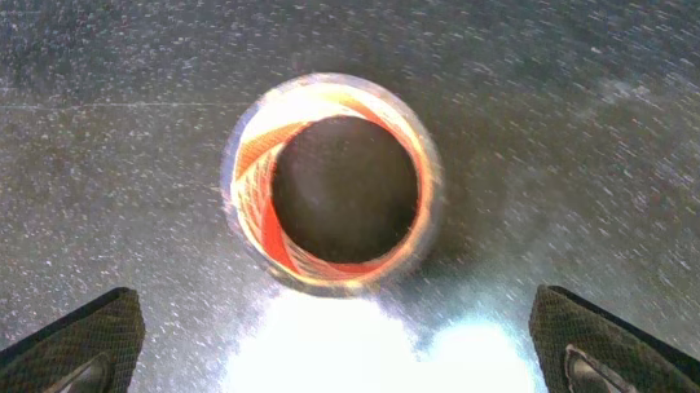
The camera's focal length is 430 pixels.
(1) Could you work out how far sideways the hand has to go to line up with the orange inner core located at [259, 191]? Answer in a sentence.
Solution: The left/right displacement of the orange inner core located at [259, 191] relative to the tool tip is 0.039m to the left.
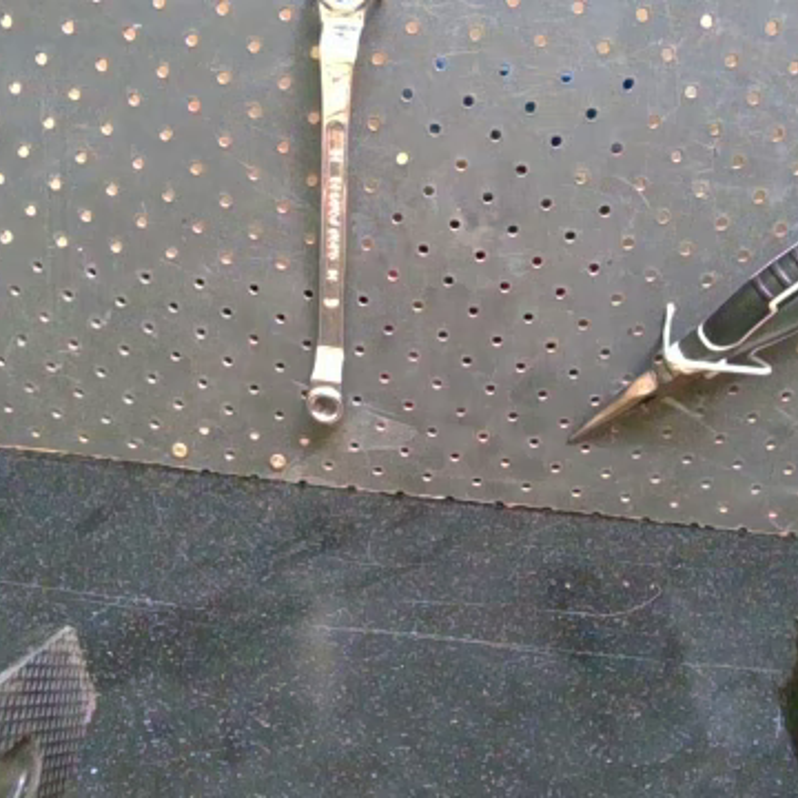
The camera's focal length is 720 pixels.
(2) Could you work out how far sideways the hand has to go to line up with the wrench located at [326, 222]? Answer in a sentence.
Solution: The left/right displacement of the wrench located at [326, 222] relative to the tool tip is 0.056m to the left.
